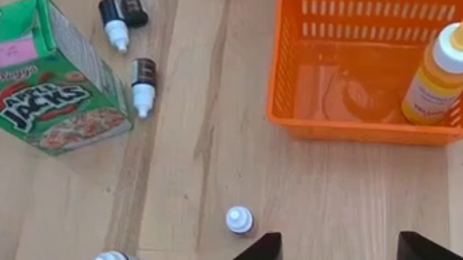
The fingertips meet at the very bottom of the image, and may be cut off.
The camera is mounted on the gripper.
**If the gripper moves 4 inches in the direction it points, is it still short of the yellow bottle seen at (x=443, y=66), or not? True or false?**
True

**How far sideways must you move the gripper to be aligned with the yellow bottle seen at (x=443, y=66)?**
Right by 3.1 inches

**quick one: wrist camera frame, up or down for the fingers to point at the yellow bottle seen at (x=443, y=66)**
Up

